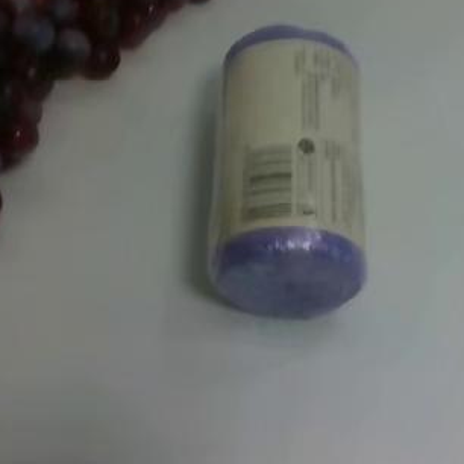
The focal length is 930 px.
Hey, how wide's the cylinder at (285,170), in cm? Roughly is fine. Answer in a sentence. Side to side, the width of the cylinder at (285,170) is about 6 cm.
Report the longest visible dimension of the cylinder at (285,170). In cm, please. Roughly is fine. Answer in a sentence. Measured along its longest side, the cylinder at (285,170) is about 12 cm.
How far does the grapes at (0,91) lie from the point of view of this shot, in cm? Roughly is fine. Answer in a sentence. Relative to the camera, the grapes at (0,91) sits at a depth of 40 cm.
Any idea how far the grapes at (0,91) is from the cylinder at (285,170), in cm? Roughly is fine. Answer in a sentence. The grapes at (0,91) and the cylinder at (285,170) sit about 13 cm from each other.
